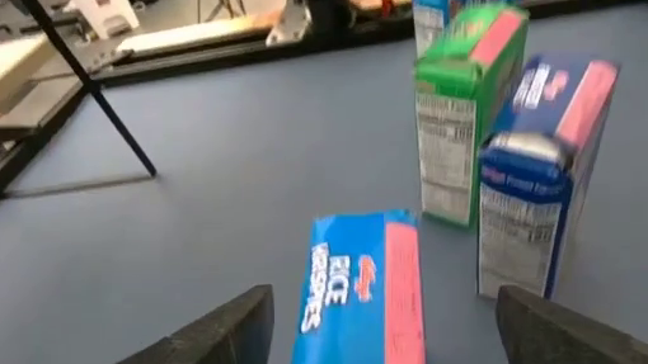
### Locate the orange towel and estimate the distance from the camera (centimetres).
Not in the image.

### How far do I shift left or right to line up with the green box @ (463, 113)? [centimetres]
5.0 right

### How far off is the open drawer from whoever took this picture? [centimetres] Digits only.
Not found.

